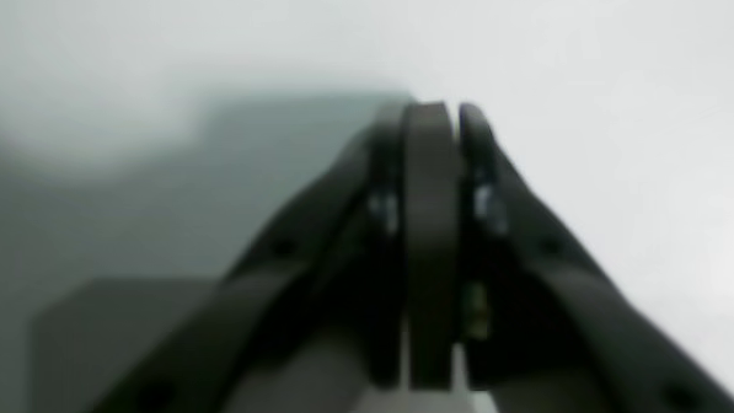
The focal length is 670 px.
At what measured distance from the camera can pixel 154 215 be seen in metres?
0.14

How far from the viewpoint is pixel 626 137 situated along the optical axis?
12.9cm

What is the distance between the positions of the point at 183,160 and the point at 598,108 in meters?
0.08

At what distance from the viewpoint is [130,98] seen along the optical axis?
134 millimetres

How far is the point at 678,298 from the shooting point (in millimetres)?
131

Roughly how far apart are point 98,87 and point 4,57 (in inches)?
0.78

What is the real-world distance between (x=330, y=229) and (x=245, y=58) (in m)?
0.06

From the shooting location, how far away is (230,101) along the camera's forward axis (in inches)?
5.23

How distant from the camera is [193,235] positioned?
0.14 meters

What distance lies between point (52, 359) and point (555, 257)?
0.350 ft

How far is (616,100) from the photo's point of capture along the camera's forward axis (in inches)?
5.07

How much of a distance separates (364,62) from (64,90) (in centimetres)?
5.9

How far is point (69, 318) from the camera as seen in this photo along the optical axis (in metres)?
0.14

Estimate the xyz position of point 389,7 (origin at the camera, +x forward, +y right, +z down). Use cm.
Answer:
(13.0, 0.5, -3.9)

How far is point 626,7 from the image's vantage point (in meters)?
0.13

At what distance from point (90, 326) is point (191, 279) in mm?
22

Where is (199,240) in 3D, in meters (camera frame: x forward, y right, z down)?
(0.136, -0.033, 0.006)

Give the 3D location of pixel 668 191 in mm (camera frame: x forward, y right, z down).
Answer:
(130, 61, -3)
